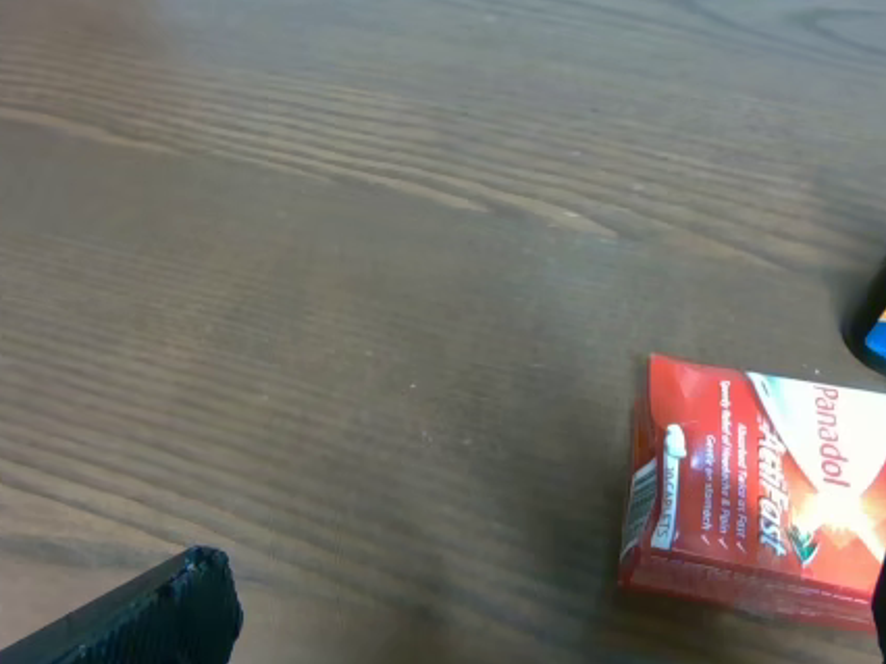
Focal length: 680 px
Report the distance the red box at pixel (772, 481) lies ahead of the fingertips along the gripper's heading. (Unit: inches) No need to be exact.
4 inches.

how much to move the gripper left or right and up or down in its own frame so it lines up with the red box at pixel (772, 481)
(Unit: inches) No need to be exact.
3 inches to the right, then 2 inches down.

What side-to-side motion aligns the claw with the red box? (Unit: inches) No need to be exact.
3 inches to the right.

